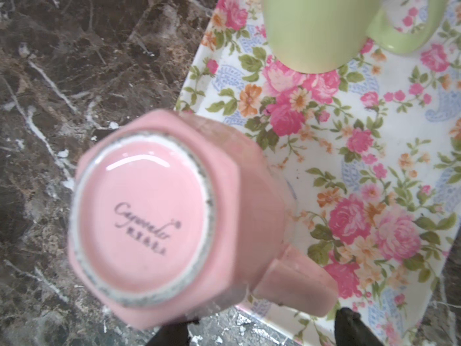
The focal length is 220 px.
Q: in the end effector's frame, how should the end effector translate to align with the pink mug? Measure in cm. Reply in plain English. Roughly 3.1 cm to the left and 5.4 cm up.
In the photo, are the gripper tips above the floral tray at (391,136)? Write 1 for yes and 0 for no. 0.
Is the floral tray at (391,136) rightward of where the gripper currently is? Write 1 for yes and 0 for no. 1
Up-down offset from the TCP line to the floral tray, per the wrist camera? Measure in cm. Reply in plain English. Nudge it 5.3 cm up.
